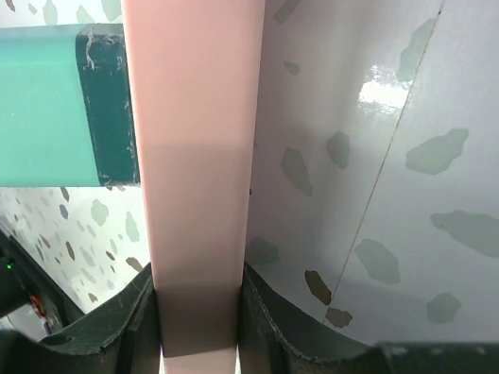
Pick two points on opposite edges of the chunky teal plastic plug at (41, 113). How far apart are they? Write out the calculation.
True size ≈ 4.3 cm
Edge pixels: (36, 26), (46, 186)
Size in the image = sqrt((46 - 36)^2 + (186 - 26)^2) = 160 px
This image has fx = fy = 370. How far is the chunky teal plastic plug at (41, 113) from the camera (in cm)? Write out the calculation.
Distance from the camera = focal length * true size / size in the image = 370 * 4.3 / 160 = 9.9 cm
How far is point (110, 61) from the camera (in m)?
0.09
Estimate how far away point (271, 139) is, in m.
0.12
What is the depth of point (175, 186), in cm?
9.2
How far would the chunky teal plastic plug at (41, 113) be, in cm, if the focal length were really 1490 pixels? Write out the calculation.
Distance from the camera = focal length * true size / size in the image = 1490 * 4.3 / 160 = 40.0 cm
